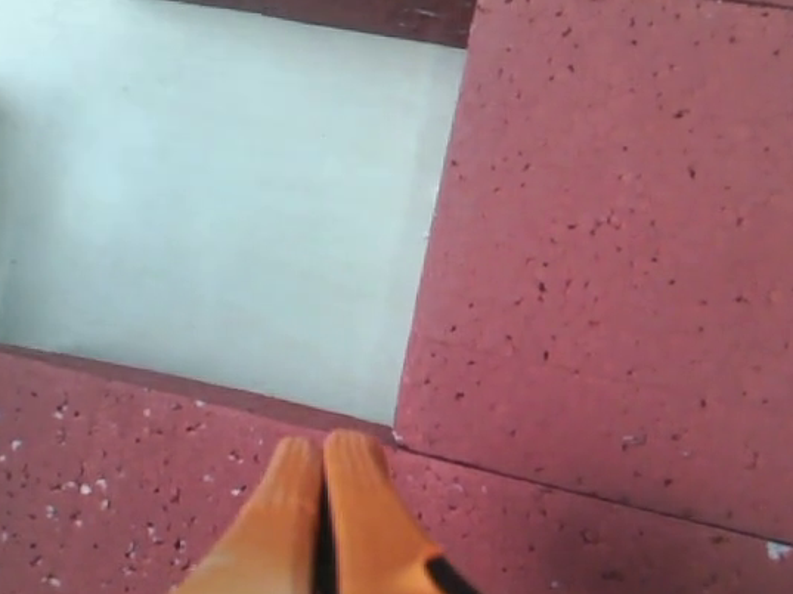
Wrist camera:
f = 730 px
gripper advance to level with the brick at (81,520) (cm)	5.3
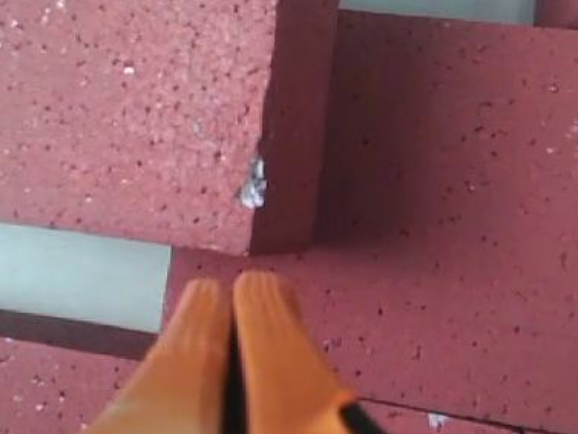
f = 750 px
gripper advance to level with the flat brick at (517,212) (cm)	10.5
